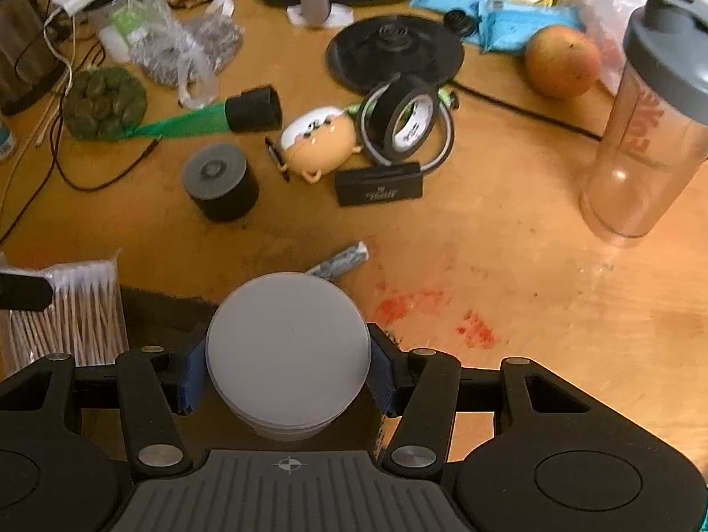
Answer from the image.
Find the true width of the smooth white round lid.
0.044 m.

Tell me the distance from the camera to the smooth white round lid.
0.111 m.

